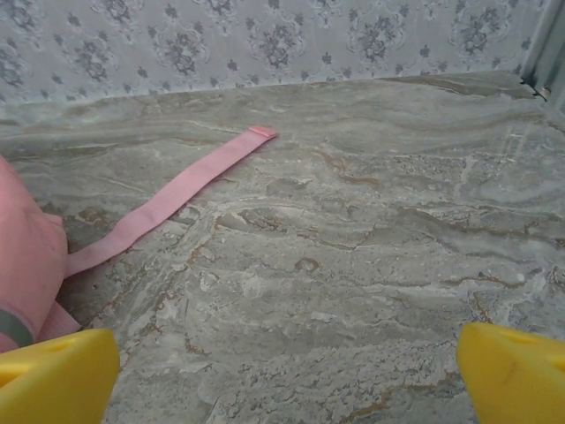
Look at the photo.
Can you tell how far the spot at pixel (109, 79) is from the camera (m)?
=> 0.424
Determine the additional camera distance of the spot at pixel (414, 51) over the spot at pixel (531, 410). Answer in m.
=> 0.310
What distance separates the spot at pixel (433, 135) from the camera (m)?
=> 0.305
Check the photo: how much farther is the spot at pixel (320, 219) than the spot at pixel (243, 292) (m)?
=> 0.038
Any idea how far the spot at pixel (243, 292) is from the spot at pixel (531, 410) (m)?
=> 0.157
